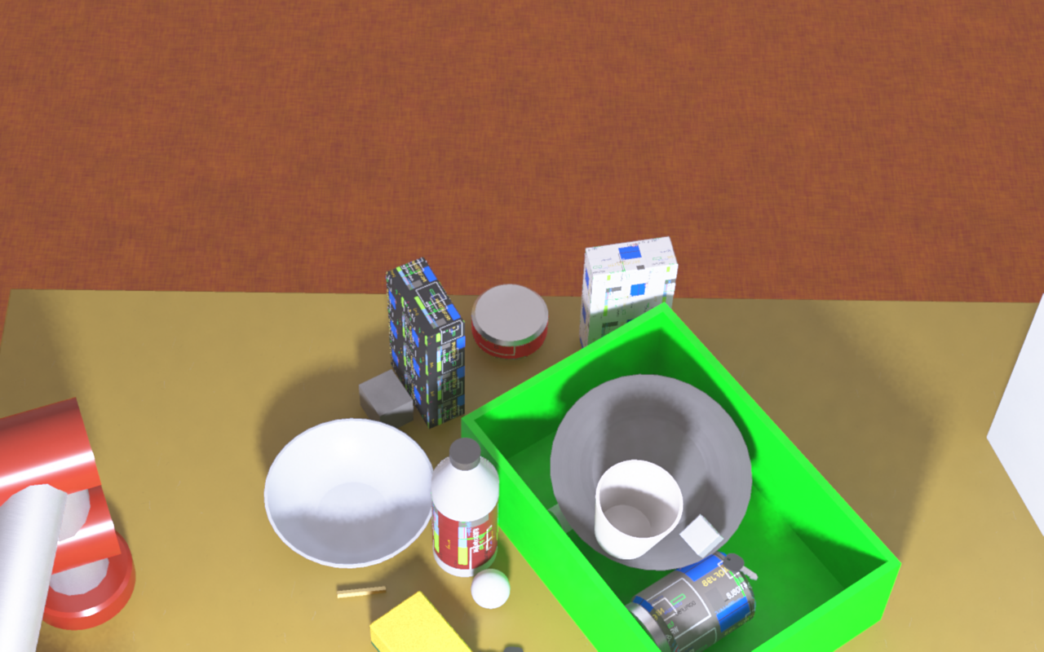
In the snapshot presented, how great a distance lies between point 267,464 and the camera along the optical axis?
7.091ft

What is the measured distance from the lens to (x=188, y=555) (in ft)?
6.876

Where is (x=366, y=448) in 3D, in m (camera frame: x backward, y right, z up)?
(-2.149, -0.165, -0.130)

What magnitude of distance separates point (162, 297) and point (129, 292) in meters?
0.039

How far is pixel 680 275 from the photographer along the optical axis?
3.304 metres

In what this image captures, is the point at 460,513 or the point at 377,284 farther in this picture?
the point at 377,284

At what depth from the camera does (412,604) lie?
2.024 m

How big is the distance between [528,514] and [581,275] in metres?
1.307

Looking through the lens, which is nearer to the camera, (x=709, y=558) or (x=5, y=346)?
(x=709, y=558)

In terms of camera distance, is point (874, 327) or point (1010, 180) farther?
point (1010, 180)

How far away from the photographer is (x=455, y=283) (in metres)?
3.285

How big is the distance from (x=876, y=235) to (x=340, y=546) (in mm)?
1527

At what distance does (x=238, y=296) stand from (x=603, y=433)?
1.577 feet

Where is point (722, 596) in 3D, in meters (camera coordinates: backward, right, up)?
(-1.993, 0.197, -0.267)

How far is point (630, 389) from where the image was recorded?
6.826 feet

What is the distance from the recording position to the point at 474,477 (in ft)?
6.447

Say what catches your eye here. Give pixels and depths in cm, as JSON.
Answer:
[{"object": "jar", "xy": [694, 605], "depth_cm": 198.3}, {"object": "bottle", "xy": [465, 510], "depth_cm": 197.9}]

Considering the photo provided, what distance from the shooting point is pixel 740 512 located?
6.709 feet
